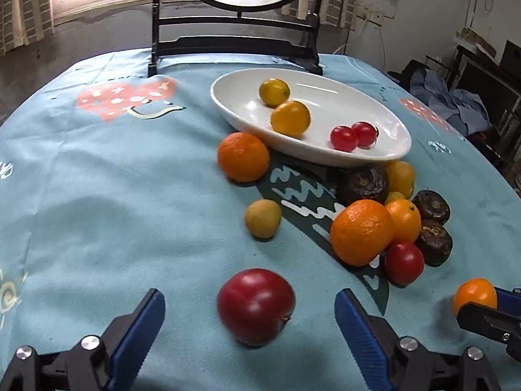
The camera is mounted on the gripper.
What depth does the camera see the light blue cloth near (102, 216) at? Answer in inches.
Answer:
The light blue cloth near (102, 216) sits about 6.8 inches away.
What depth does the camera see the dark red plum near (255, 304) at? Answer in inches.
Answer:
The dark red plum near (255, 304) sits about 4.4 inches away.
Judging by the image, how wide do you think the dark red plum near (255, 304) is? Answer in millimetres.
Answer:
About 37 millimetres across.
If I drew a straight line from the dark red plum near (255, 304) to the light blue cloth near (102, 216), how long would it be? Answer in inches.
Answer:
I'd say 5.3 inches.
